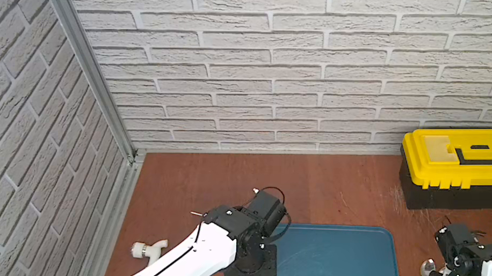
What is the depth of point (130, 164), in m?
1.25
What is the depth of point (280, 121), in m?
1.18
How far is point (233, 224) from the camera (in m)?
0.59
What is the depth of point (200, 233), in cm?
56.3
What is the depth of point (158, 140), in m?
1.24
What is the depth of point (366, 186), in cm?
115.9
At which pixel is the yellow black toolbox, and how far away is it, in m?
(443, 168), 0.972 m
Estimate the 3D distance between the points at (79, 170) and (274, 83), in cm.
55.4
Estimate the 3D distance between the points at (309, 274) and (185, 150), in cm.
60.7
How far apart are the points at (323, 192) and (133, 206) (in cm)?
54.6
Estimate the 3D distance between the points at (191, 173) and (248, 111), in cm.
25.4
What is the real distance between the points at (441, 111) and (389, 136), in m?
0.17
